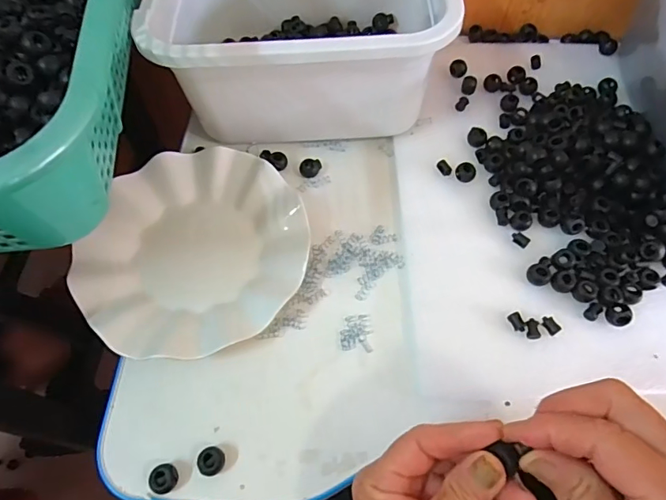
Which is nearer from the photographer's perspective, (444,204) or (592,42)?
(444,204)

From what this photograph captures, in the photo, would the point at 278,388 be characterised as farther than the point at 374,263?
No

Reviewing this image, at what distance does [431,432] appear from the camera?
263 mm

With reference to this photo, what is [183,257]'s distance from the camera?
393mm

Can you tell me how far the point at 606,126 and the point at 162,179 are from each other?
401mm

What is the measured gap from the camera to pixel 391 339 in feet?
1.167

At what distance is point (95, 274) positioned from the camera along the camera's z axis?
374 mm

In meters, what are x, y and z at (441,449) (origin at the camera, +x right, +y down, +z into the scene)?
(0.060, 0.110, 0.256)

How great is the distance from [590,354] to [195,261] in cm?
31.8

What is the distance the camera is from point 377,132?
0.451 metres

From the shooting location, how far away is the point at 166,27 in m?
0.393

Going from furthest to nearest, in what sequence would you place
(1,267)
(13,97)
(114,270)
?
(1,267), (114,270), (13,97)

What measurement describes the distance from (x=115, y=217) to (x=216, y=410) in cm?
18.7

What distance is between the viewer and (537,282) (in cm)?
36.5

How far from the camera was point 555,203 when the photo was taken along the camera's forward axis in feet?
1.285

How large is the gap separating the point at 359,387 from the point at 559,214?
0.727 feet

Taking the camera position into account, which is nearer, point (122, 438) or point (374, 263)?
point (122, 438)

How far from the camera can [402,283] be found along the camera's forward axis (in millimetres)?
377

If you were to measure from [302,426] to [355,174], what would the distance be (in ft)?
0.742

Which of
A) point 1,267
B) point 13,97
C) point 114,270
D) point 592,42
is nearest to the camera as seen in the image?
point 13,97

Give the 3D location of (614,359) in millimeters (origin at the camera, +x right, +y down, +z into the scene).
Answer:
(207, 81, 339)

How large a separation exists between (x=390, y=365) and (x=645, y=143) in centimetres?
28.5

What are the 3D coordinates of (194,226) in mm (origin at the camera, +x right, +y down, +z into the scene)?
(-120, -20, 405)
